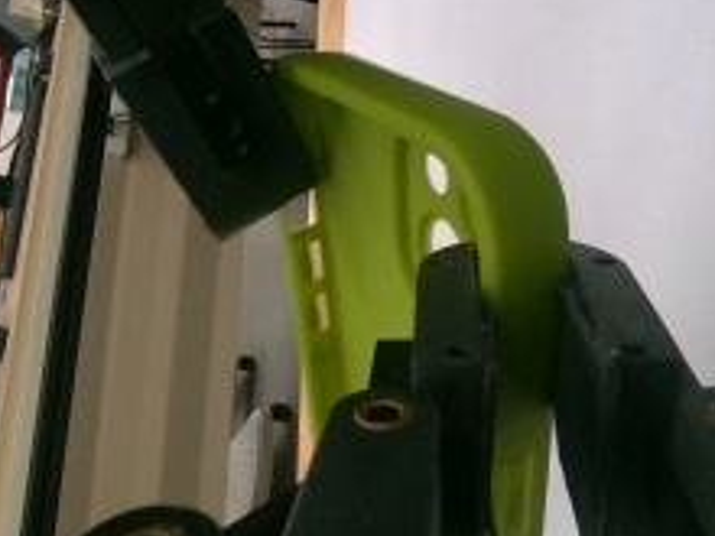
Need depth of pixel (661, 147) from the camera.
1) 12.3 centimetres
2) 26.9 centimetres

2)

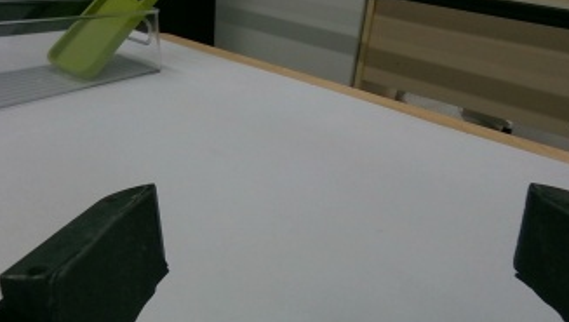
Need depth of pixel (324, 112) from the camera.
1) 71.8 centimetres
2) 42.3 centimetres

2)

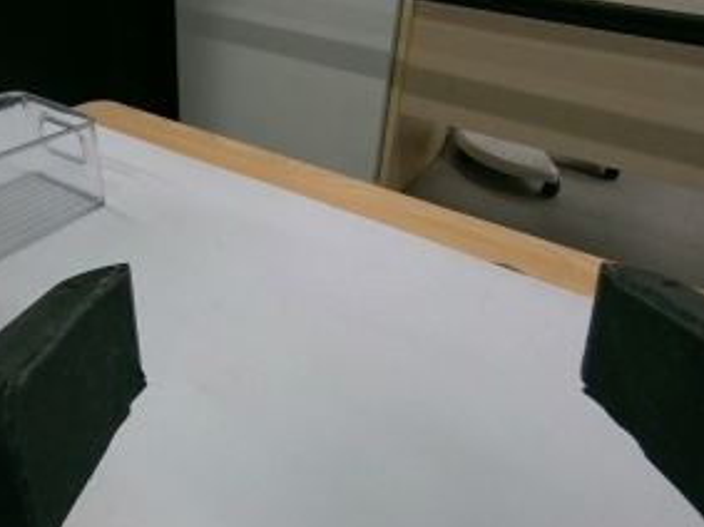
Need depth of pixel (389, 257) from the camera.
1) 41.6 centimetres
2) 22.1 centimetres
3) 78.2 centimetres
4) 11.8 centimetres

1)

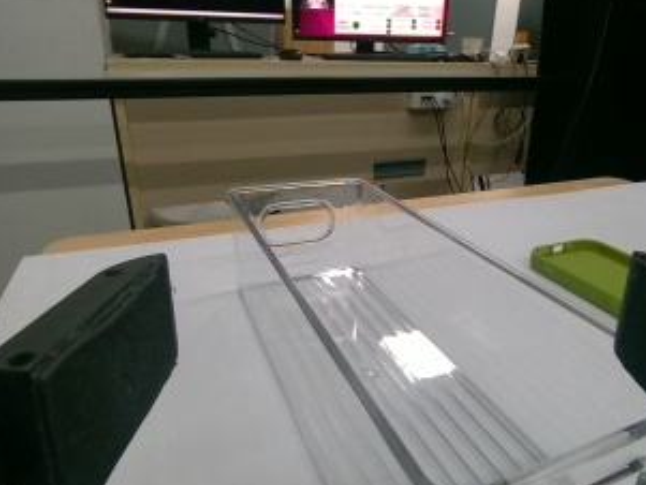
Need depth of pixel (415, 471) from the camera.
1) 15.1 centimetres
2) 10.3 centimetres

2)

